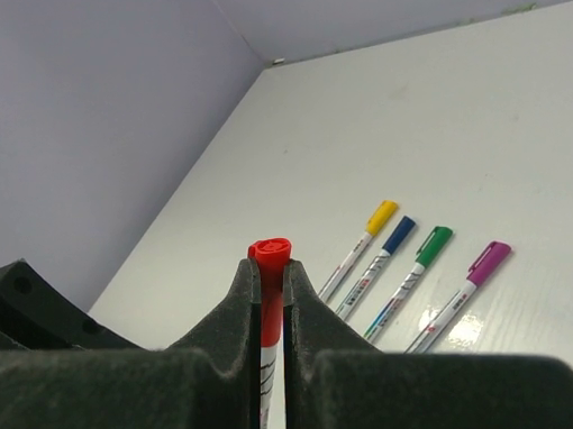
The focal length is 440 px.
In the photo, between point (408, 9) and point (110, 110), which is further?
point (110, 110)

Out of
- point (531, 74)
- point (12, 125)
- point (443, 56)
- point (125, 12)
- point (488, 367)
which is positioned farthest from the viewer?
point (125, 12)

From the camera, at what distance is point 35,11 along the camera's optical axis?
2.087 ft

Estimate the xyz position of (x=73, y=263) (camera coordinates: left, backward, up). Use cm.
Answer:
(34.9, -71.0, -8.0)

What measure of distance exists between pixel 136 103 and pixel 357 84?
37.6 cm

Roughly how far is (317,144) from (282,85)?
0.23 m

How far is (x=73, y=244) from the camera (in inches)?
27.84

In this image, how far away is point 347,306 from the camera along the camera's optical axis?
402 millimetres

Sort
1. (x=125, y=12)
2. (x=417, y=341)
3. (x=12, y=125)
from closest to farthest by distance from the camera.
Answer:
(x=417, y=341) < (x=12, y=125) < (x=125, y=12)

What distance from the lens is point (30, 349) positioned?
0.17 metres

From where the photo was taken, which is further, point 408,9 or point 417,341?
point 408,9

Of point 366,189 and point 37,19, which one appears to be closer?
point 366,189

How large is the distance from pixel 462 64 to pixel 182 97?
48.7cm

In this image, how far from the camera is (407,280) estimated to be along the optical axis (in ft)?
1.25

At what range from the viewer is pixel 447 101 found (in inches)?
19.80

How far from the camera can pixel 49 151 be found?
669 millimetres

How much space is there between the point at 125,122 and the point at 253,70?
296 mm

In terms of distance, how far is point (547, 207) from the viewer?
1.164 feet

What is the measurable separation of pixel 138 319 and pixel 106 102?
0.36m

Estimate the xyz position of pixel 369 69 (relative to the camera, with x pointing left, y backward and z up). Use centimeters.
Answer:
(-12.0, -64.9, 21.2)

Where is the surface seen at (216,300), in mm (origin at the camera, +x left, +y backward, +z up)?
(85, -528, -104)

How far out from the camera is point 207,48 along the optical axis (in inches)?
32.63

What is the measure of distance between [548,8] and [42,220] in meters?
0.74
